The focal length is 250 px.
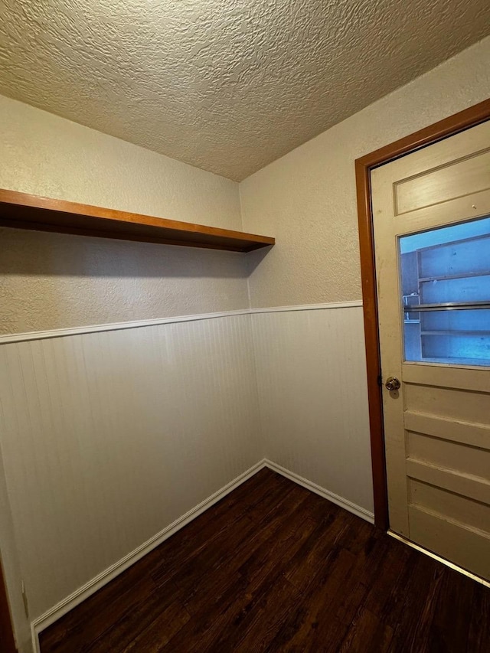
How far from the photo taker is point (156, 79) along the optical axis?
3.48ft

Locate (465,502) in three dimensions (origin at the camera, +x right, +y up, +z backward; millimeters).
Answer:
(1089, -868, -1218)

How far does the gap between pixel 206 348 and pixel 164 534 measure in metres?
1.19

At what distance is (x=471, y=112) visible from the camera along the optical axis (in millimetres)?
1050

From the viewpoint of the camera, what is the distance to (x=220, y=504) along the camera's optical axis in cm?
180

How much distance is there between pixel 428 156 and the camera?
1.17 m

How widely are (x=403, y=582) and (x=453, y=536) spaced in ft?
1.13

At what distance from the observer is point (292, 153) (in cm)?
166

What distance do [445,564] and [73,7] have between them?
2.80 m

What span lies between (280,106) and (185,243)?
904mm

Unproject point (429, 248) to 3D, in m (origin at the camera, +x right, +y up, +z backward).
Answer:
(0.93, 0.39, -1.25)

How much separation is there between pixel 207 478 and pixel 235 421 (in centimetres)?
43

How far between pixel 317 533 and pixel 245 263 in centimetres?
192

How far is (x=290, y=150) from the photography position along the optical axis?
5.44ft

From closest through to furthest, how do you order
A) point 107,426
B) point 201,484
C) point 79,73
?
point 79,73 < point 107,426 < point 201,484

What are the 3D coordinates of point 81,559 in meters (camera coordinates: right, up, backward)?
(-0.84, -1.19, -1.26)

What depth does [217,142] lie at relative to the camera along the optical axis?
1513 millimetres

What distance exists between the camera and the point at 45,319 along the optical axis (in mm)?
1187

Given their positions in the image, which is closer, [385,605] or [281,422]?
[385,605]

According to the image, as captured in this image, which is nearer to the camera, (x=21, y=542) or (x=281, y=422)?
(x=21, y=542)

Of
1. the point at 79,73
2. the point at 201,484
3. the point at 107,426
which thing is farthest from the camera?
the point at 201,484

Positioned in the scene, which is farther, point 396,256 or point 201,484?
point 201,484

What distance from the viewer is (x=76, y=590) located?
4.09ft
